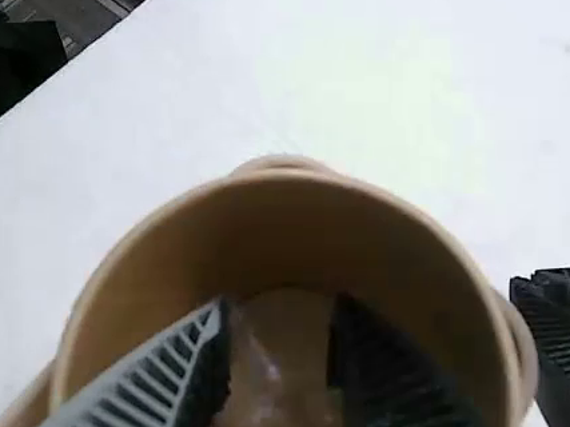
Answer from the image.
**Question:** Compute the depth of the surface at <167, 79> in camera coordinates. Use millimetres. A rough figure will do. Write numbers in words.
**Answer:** three hundred thirty-six millimetres

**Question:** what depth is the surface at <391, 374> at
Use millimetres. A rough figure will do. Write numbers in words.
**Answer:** one hundred four millimetres

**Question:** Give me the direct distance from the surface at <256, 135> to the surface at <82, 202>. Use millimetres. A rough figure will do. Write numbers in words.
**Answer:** ninety-eight millimetres

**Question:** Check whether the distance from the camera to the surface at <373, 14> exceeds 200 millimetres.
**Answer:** yes

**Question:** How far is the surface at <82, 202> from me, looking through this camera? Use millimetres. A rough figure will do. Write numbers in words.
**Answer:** three hundred twelve millimetres

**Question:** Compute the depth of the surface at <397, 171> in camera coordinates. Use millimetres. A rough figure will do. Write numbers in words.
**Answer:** three hundred millimetres

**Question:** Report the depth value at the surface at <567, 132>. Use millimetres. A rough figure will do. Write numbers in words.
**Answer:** two hundred ninety-nine millimetres

